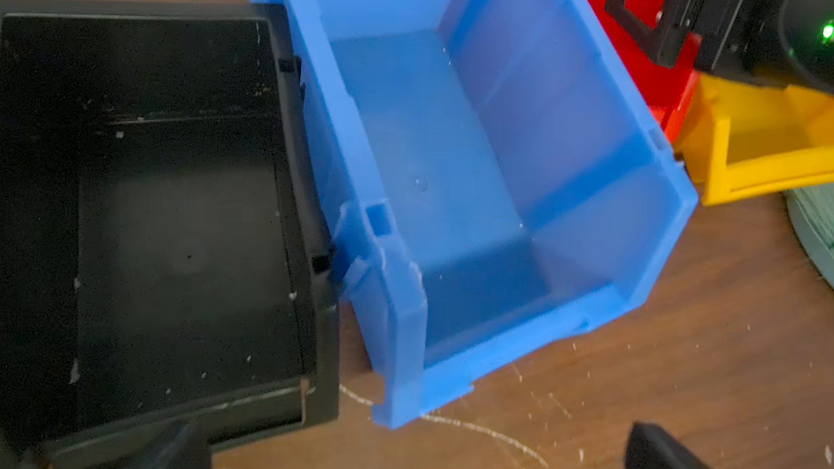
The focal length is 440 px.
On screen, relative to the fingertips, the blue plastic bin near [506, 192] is higher.
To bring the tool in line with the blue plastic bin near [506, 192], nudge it right.
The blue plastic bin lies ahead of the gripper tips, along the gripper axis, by 9 in.
